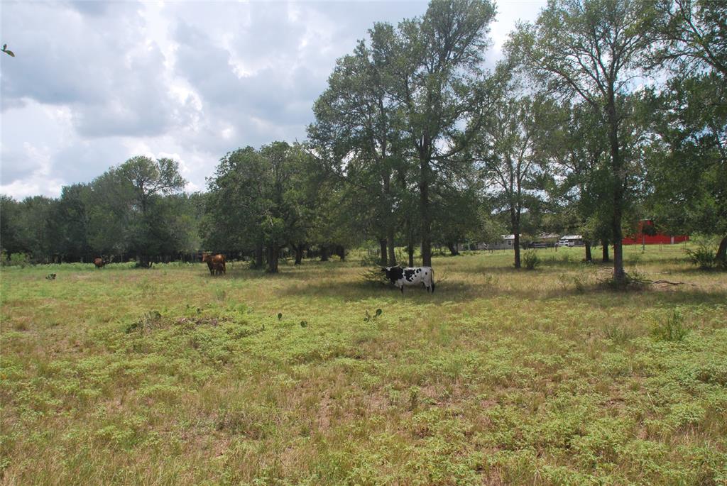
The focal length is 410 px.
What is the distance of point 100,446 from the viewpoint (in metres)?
4.36

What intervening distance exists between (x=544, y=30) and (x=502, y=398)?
16.5 m

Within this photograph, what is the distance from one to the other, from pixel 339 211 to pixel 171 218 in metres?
38.2

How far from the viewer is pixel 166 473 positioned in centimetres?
375

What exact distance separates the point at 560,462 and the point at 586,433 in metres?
0.76

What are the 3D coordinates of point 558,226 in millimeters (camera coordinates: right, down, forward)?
(15901, -1332, 33625)

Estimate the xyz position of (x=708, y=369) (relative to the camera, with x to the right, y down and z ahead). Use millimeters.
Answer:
(4956, 1827, 5926)

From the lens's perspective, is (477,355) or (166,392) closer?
(166,392)

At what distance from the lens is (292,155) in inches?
1266

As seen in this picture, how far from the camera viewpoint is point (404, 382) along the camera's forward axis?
624 centimetres

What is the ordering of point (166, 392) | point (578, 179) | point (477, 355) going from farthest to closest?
point (578, 179), point (477, 355), point (166, 392)

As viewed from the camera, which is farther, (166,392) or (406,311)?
(406,311)

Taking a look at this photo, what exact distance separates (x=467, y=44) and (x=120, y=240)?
157 feet

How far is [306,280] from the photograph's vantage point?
2459 centimetres

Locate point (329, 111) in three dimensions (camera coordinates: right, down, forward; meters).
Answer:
(-1.69, -6.48, 20.23)

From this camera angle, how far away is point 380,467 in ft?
12.5

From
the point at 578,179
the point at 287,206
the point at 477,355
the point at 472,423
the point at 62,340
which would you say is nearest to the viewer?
the point at 472,423

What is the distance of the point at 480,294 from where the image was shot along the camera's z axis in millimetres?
16125

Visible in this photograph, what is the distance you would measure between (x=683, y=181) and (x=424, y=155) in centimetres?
984

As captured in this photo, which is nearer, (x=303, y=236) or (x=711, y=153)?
(x=711, y=153)

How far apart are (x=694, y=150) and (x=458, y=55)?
10847mm

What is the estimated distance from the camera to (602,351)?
24.1ft

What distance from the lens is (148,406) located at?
18.2ft
